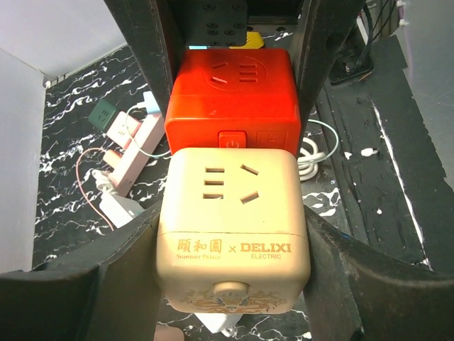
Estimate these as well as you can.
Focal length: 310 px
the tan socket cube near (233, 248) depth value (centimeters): 10.4
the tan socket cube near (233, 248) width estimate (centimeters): 5.3
